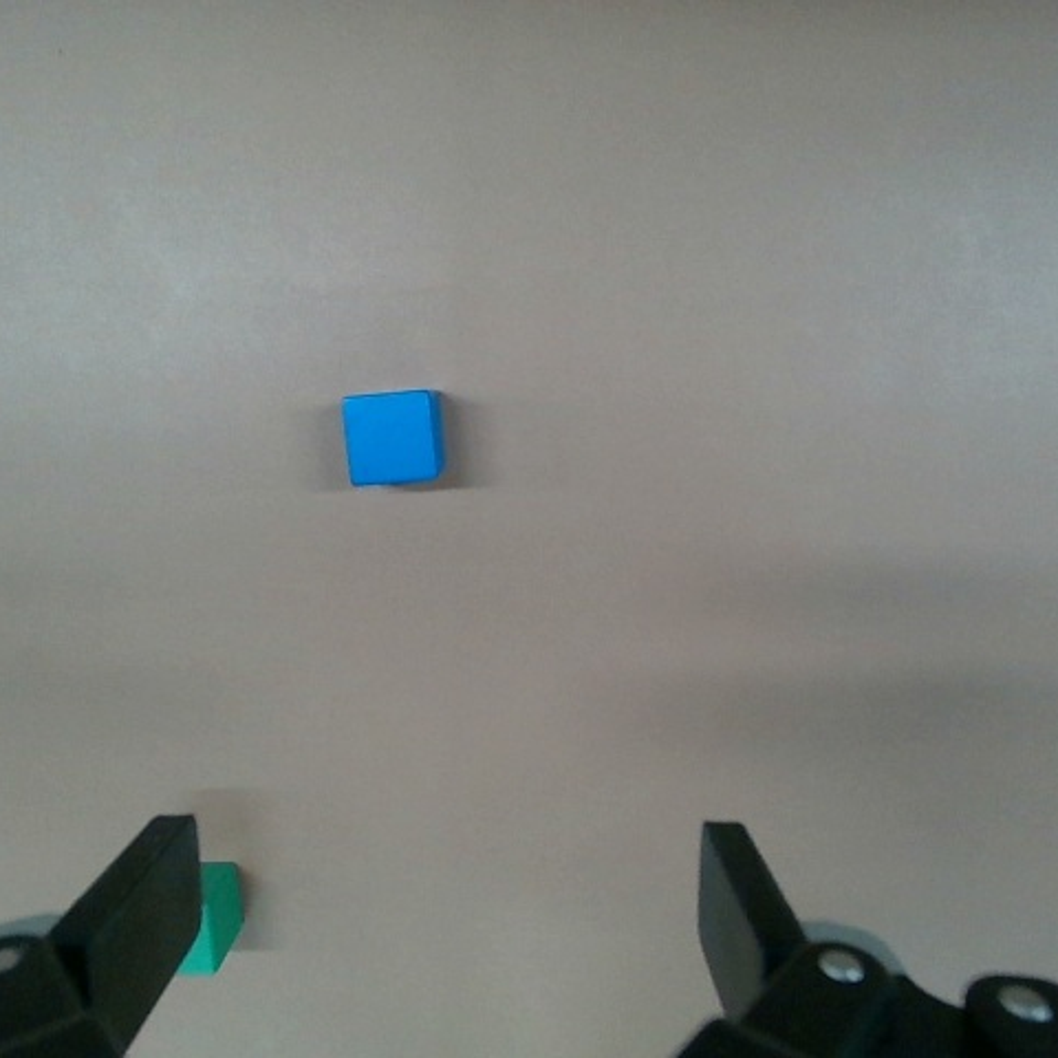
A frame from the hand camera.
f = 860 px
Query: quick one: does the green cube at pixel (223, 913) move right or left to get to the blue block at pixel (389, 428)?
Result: right
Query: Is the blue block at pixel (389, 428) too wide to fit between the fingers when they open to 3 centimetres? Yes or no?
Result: yes
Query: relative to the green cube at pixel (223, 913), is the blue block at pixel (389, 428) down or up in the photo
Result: up
